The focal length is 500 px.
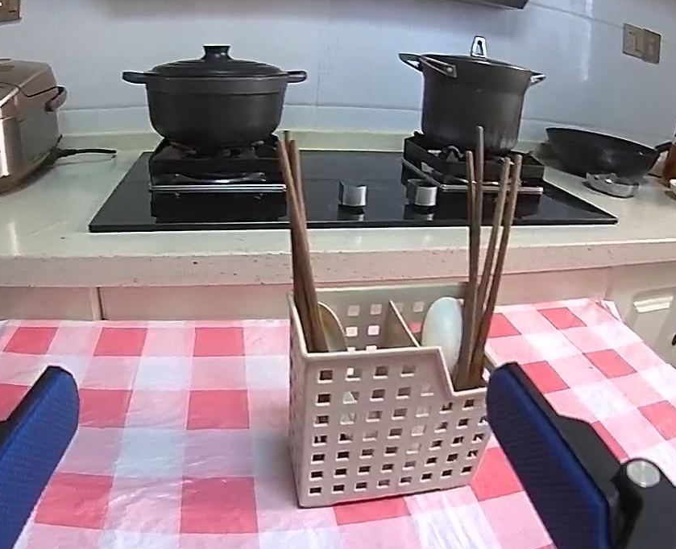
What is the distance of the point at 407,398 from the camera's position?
30.9 cm

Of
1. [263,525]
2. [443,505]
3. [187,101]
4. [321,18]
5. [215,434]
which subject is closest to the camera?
[263,525]

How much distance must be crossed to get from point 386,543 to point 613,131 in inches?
53.78

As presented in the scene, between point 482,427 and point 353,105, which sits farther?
point 353,105

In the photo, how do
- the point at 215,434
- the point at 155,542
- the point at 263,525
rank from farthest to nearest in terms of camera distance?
the point at 215,434 > the point at 263,525 > the point at 155,542

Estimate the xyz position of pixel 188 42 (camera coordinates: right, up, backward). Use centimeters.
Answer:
(-31.2, 49.6, -94.7)

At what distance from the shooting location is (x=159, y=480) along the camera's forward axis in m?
0.353

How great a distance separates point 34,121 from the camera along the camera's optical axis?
0.706m

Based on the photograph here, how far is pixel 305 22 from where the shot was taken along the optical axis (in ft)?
3.226

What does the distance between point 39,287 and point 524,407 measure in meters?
0.565

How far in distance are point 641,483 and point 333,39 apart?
1093mm

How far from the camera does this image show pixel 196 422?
0.422m

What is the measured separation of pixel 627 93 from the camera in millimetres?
1226

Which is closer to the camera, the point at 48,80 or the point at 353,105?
the point at 48,80

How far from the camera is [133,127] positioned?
3.273 feet

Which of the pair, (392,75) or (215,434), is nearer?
(215,434)

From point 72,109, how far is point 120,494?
0.915m

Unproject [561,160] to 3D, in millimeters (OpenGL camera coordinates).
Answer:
(545, 261, -1093)

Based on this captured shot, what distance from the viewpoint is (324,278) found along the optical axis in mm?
568

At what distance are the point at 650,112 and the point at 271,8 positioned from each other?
3.840ft

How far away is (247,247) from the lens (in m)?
0.550

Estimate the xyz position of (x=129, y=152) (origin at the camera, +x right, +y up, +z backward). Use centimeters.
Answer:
(-44.3, 25.8, -97.2)

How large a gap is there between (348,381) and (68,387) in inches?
8.10
